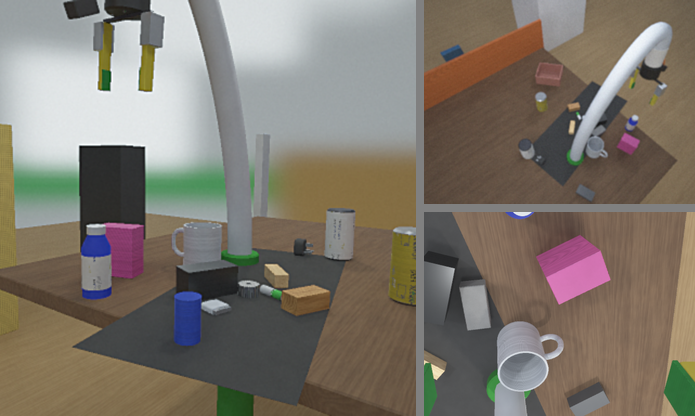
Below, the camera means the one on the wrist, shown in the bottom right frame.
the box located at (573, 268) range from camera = 36.0cm
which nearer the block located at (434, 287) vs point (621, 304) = the block located at (434, 287)
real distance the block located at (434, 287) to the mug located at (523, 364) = 21.7cm
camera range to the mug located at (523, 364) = 50.8cm
